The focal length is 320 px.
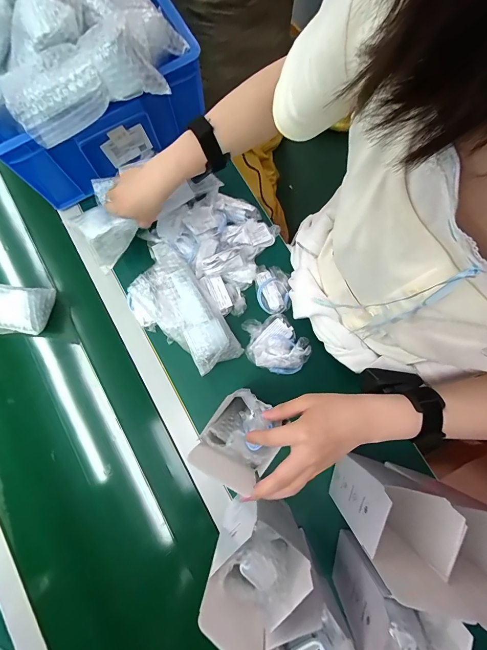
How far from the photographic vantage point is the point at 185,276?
53.1cm

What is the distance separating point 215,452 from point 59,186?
0.545 m

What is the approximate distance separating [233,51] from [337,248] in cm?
120.9

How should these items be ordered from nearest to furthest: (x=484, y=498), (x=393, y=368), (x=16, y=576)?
(x=393, y=368), (x=16, y=576), (x=484, y=498)

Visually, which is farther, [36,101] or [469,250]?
[36,101]

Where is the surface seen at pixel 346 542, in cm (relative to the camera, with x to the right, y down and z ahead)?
(14.9, 31.6, 46.5)

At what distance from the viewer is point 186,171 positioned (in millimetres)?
411

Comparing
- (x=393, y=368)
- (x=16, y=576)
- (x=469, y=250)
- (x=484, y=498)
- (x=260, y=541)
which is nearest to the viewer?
(x=469, y=250)

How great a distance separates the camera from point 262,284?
0.566m

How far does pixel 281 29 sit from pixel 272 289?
3.718 ft

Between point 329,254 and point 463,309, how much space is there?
0.772 ft

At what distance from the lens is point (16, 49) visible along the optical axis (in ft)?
1.385

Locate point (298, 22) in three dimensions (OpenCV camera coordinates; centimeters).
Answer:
(30.4, -166.8, 176.6)

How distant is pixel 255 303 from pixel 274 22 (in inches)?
44.78

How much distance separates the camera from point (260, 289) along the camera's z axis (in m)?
0.564

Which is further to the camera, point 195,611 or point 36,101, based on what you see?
point 195,611

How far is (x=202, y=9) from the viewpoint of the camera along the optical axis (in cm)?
105.5

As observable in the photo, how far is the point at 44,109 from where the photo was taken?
406 millimetres

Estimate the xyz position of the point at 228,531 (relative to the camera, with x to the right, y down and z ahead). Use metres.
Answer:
(-0.018, 0.256, 0.398)

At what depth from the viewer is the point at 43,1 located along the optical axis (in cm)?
38.7

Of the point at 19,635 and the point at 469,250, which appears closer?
the point at 469,250

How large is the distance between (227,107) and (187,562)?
46.32 inches

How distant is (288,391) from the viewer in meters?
0.540
